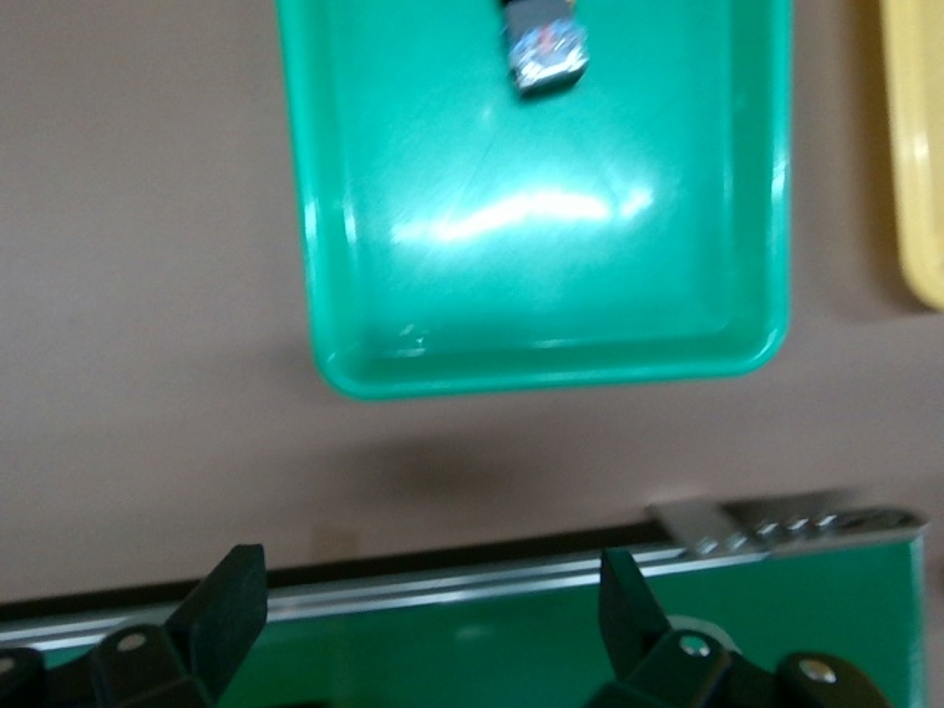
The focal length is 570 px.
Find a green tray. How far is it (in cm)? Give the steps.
Position in the image: (369, 295)
Edge pixels: (298, 200), (788, 200)
Size in the image = 788 − 298 = 490 px
Physical size ≈ 25.3 cm
Distance from the camera = focal length × physical size ÷ size in the image = 570 × 25.3 ÷ 490 = 29.4 cm
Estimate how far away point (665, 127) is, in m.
0.31
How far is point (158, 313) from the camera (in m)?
0.33
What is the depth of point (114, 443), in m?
0.34
